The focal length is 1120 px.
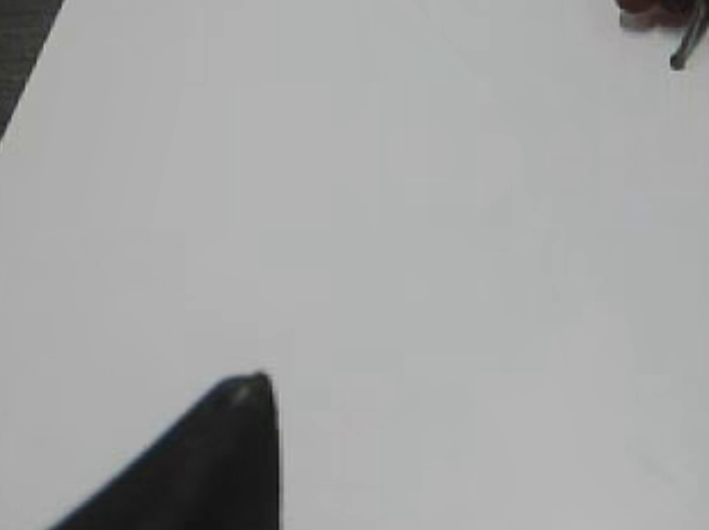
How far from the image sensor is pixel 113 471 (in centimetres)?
38.6

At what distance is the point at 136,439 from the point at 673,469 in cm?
17.6

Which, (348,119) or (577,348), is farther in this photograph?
(348,119)

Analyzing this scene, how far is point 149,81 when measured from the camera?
0.489 meters

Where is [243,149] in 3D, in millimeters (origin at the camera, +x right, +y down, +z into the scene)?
(-44, -47, 456)

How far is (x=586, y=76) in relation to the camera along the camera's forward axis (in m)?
0.443

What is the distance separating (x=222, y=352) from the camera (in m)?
0.403

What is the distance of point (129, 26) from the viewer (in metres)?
0.512

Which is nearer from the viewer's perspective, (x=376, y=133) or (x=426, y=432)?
(x=426, y=432)

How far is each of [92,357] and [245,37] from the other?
0.527 feet

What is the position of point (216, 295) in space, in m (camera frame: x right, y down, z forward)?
(-0.049, 0.011, 0.417)

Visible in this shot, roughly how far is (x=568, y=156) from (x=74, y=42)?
0.233 metres

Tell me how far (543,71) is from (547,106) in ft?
0.065

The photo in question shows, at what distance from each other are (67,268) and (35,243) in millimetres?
20

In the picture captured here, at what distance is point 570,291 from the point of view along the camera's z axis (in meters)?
0.387

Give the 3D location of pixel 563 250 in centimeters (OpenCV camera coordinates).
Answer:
(7.5, -0.5, 39.7)

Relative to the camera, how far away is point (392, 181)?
1.415 feet

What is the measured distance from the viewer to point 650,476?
0.345 m

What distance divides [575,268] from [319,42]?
0.164 m

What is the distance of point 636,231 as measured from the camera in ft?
1.295

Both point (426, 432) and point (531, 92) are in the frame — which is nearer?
point (426, 432)
